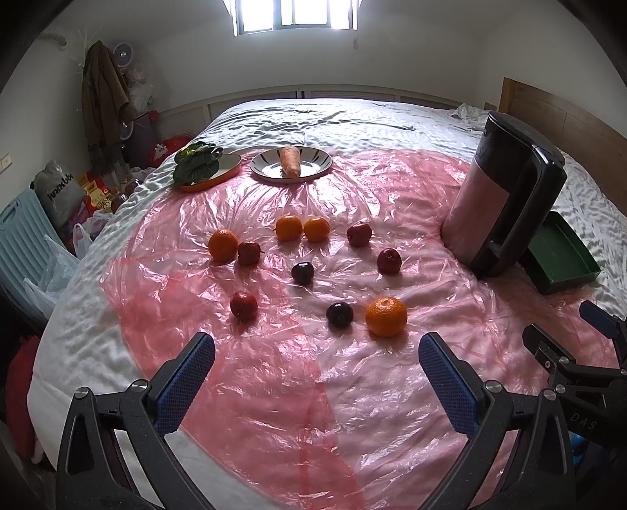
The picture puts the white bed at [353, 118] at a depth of 87 cm.
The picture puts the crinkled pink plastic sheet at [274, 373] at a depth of 21 cm.
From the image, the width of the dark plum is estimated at 3 cm.
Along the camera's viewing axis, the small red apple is 32 cm out.
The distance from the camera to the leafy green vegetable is 48 cm.
